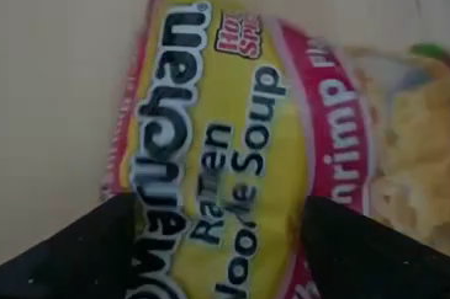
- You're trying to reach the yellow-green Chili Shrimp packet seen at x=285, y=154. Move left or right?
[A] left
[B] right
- B
